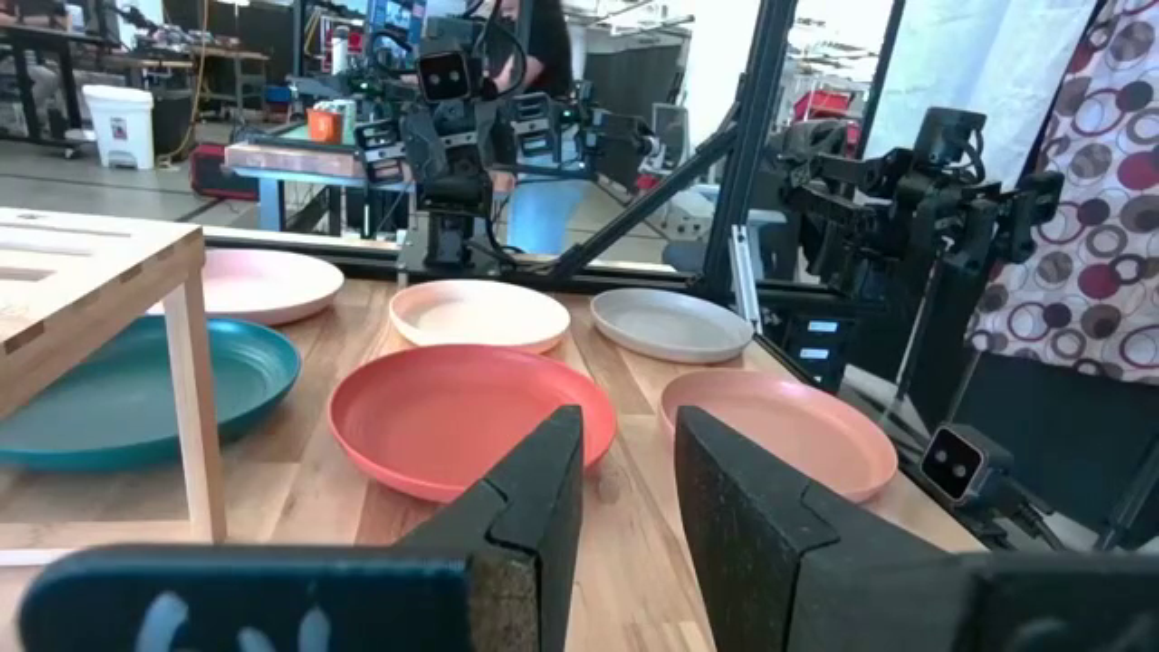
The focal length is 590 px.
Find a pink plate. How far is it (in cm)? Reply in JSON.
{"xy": [783, 413], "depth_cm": 53.2}
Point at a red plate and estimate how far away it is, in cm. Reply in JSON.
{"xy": [437, 406], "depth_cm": 45.0}
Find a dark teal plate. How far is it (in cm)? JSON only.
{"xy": [98, 422], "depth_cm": 38.1}
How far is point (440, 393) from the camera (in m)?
0.466
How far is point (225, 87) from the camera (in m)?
4.289
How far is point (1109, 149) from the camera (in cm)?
176.0
